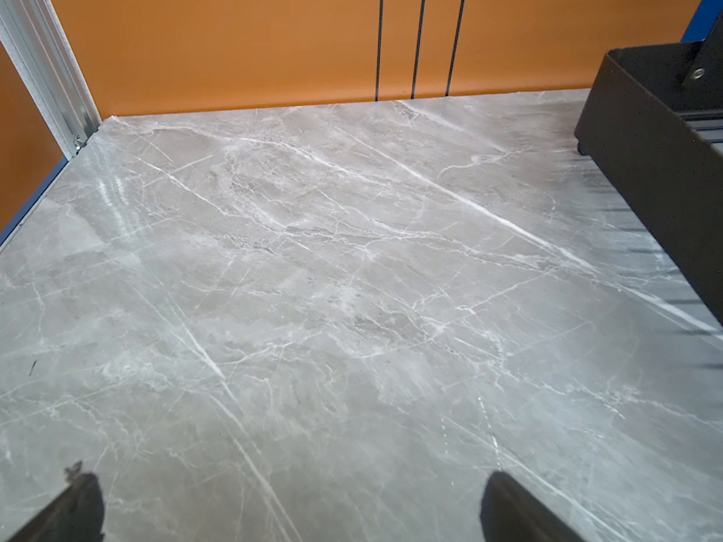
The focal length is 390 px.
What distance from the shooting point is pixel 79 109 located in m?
0.392

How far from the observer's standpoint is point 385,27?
38.8 cm

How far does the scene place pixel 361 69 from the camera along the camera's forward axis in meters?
0.413

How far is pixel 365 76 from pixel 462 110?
0.362 ft

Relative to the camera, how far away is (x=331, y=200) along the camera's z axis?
0.290 meters

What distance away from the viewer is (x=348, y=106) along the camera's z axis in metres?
0.387

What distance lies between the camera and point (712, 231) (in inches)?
7.84

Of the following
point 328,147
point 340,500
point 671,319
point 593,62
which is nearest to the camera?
point 340,500

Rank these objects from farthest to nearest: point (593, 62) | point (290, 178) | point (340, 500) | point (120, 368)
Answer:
point (593, 62) > point (290, 178) > point (120, 368) > point (340, 500)

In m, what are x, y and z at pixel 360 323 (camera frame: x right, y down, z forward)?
(-0.003, 0.027, 0.219)

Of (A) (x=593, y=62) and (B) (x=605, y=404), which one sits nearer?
(B) (x=605, y=404)

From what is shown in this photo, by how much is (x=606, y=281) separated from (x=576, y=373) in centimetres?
6.5

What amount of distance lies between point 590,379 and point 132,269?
26.4cm

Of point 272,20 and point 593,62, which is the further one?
point 593,62

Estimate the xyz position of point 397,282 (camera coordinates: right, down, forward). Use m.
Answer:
(0.019, 0.006, 0.239)

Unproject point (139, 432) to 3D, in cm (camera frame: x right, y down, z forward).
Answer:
(-10.7, 7.3, 17.2)

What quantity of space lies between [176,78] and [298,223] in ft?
0.850

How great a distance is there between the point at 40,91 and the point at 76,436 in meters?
0.368

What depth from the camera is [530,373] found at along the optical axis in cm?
20.4

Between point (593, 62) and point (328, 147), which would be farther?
point (593, 62)

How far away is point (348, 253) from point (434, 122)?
0.172m

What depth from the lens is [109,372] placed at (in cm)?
19.1

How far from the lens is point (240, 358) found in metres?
0.200
